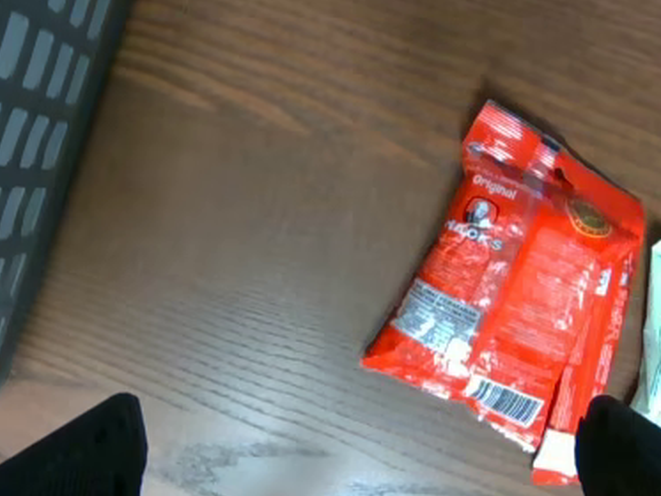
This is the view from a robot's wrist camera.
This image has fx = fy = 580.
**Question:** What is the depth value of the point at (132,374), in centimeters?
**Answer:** 36 centimeters

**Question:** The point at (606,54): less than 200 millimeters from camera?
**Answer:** no

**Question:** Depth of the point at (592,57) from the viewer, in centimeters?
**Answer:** 33 centimeters

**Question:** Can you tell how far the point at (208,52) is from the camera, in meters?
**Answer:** 0.34 meters

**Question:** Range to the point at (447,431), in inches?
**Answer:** 14 inches

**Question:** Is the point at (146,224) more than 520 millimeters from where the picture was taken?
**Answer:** no

